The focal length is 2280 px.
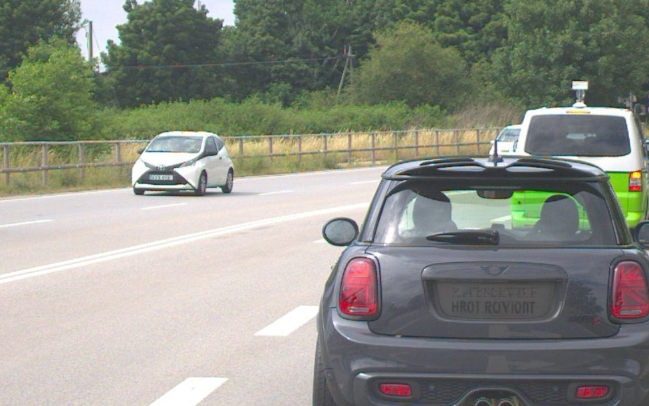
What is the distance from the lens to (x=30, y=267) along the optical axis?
26137mm

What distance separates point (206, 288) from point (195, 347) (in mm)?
6255

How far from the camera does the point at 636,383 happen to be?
10089 mm

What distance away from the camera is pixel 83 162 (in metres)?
56.0

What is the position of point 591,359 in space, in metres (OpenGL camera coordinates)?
(1.19, -0.69, -10.12)

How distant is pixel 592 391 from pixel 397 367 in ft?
2.85

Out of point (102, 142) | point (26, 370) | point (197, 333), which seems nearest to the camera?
point (26, 370)

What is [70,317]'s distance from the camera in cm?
1865

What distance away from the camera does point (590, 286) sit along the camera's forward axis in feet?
33.1

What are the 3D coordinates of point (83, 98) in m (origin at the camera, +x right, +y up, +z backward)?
(-7.17, 3.09, -68.00)

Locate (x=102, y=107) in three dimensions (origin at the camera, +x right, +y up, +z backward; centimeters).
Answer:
(-657, 281, -6763)

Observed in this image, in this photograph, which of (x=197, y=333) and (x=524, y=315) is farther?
(x=197, y=333)

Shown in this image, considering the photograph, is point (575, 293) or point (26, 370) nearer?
point (575, 293)

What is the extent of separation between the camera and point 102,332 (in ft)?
57.0

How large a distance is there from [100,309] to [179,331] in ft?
7.09

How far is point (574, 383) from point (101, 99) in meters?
58.8

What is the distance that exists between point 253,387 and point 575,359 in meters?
4.18

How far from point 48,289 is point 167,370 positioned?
778cm

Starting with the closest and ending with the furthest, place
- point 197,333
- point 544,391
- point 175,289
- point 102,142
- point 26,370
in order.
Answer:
point 544,391, point 26,370, point 197,333, point 175,289, point 102,142

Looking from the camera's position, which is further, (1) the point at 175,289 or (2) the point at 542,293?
(1) the point at 175,289

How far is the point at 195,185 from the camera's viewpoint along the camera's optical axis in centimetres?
5240

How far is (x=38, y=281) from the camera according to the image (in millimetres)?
23427

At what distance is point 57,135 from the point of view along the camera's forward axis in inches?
2637
